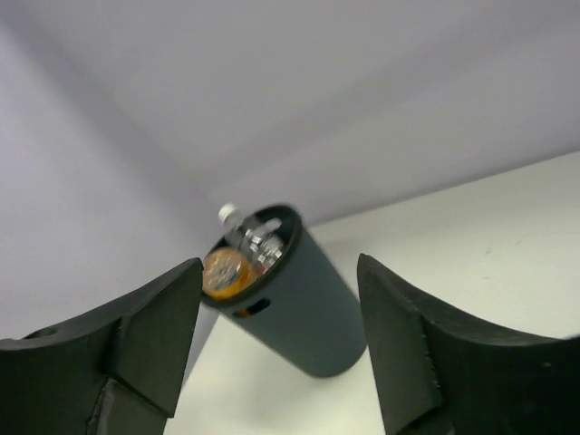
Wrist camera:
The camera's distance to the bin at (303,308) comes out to 0.496 meters.
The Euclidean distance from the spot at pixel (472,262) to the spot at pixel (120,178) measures 0.740 meters.
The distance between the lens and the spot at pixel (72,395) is 0.062 meters.
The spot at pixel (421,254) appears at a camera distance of 0.646 meters.
